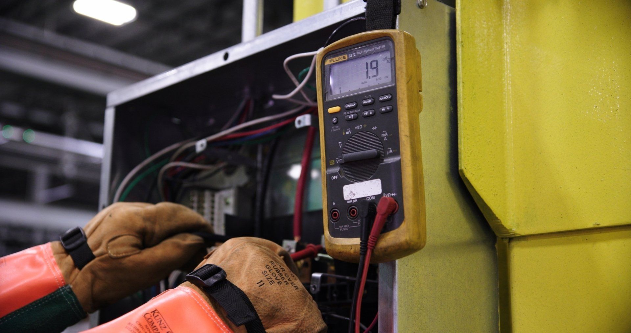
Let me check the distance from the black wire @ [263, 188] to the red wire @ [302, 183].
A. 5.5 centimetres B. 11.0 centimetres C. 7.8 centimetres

A

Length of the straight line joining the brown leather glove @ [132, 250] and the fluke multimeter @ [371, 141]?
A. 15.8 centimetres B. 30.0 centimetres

B

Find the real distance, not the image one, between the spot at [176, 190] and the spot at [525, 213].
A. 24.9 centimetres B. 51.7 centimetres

B

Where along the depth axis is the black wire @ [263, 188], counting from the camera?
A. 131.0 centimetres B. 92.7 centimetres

B

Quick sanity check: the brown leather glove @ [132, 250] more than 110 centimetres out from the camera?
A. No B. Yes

A

